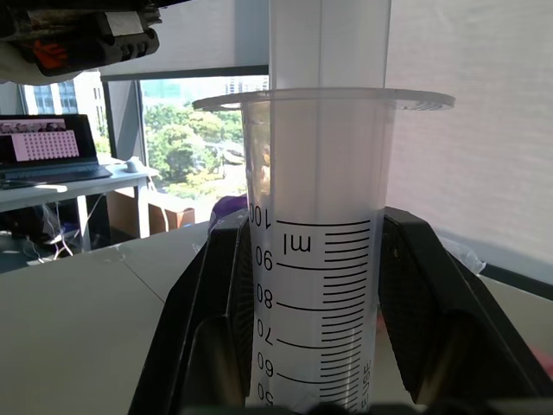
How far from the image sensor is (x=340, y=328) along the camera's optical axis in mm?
82

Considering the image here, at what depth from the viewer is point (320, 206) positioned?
0.243ft

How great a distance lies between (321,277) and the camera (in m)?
0.077

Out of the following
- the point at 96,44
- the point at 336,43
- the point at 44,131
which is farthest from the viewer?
the point at 44,131

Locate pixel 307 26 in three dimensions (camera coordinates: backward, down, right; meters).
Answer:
(-0.071, -0.038, 0.007)

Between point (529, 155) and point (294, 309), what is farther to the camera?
point (529, 155)

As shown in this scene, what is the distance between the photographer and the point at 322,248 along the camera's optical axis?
0.076 m

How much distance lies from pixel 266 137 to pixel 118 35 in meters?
0.069

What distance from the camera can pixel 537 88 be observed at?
52.5cm

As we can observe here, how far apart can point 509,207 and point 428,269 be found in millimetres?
663

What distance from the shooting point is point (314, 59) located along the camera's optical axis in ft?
0.239

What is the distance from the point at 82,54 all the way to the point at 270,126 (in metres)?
0.070

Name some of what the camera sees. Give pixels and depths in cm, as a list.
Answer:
- syringe (320, 260): 7.6 cm

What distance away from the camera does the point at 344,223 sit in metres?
0.075

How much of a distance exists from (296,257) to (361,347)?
0.103 ft

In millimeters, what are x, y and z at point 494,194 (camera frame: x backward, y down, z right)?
(-613, -23, 403)

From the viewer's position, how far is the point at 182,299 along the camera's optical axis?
0.210 ft
